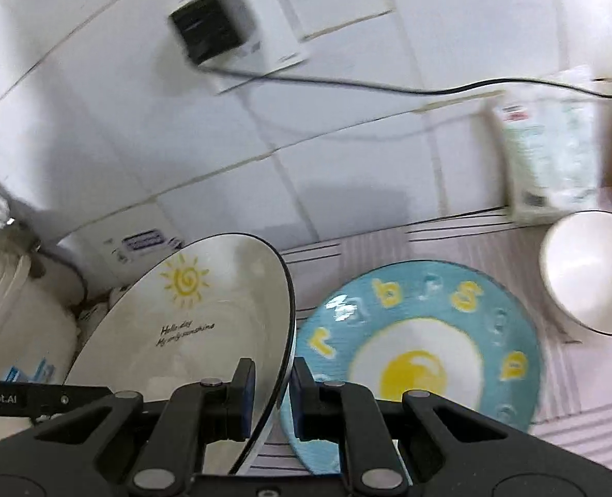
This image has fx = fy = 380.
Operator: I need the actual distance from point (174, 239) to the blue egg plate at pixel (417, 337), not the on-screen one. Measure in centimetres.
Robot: 31.5
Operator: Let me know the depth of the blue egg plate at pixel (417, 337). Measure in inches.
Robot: 12.2
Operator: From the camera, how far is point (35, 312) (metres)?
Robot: 0.417
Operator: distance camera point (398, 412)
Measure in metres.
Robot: 0.086
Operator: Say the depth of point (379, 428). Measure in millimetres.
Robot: 73
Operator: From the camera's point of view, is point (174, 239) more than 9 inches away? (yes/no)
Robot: Yes
